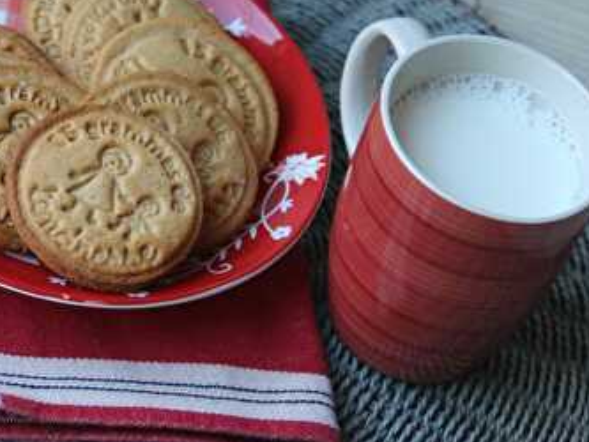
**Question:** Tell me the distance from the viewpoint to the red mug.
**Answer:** 57.8 centimetres

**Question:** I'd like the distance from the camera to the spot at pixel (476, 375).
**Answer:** 64.5 centimetres

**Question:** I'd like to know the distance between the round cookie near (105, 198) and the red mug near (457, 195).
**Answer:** 12.3 centimetres

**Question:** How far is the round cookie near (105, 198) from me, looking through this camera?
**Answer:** 61.1 centimetres

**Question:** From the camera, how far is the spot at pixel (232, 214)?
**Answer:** 64.1 centimetres

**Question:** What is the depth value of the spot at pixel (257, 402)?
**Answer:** 61.6 centimetres

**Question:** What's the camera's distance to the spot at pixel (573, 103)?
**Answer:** 59.9 centimetres

